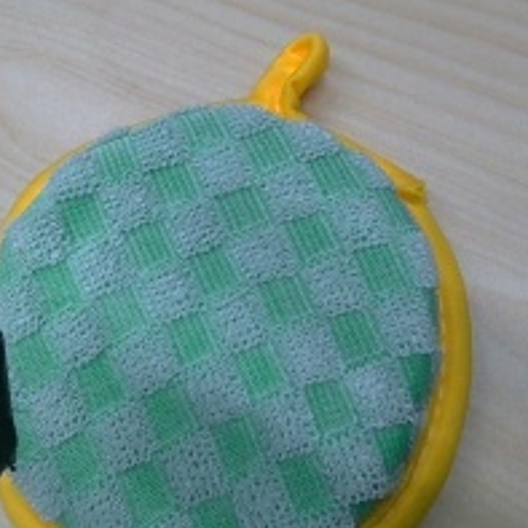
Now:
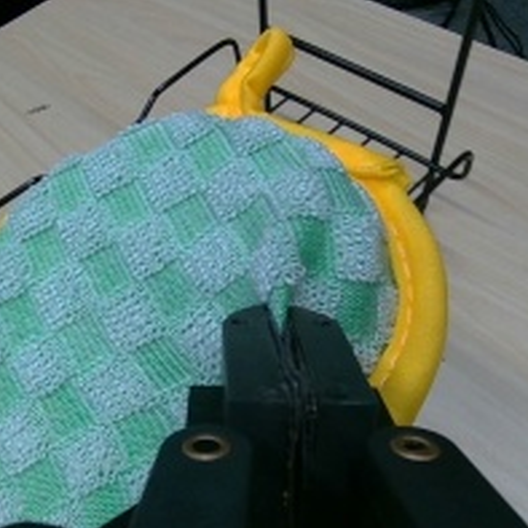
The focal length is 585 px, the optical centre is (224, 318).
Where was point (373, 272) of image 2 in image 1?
moved
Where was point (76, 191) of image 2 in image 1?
moved
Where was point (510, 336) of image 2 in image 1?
out of view
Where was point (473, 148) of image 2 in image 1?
out of view
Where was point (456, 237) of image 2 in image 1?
out of view
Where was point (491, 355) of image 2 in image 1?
out of view
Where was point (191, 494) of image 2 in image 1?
on the gripper
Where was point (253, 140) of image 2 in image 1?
moved
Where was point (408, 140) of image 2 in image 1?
out of view
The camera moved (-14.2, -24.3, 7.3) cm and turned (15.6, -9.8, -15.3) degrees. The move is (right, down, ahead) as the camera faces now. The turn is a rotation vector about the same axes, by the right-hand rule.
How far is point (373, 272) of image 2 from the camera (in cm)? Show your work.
In image 1: it moved, so can't triangulate
Estimated depth ≈ 12.3 cm
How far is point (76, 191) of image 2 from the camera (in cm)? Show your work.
In image 1: it moved, so can't triangulate
Estimated depth ≈ 14.2 cm
